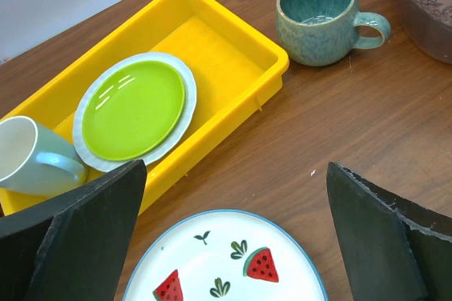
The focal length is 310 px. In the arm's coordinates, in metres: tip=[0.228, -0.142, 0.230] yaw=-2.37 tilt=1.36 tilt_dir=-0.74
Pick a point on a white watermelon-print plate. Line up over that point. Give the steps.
White watermelon-print plate: at (223, 258)
Where the gripper would land: (290, 234)
Offset right in the picture ≈ -0.072 m
Offset up in the picture ≈ -0.021 m
Picture right, in the arm's axes = (cos(yaw), sin(yaw)) = (cos(-2.37), sin(-2.37)) = (-0.717, -0.697)
Picture up, in the arm's axes = (-sin(yaw), cos(yaw)) = (0.697, -0.717)
Move = offset right * picture right + offset up * picture up = -0.072 * (-0.717, -0.697) + (-0.021) * (0.697, -0.717) = (0.037, 0.065) m
New position = tip + move = (0.228, -0.142) + (0.037, 0.065) = (0.265, -0.077) m
Distance to move = sqrt(0.037^2 + 0.065^2) = 0.075 m
Lined up already (within 0.02 m)? 0.075 >= 0.02, so no
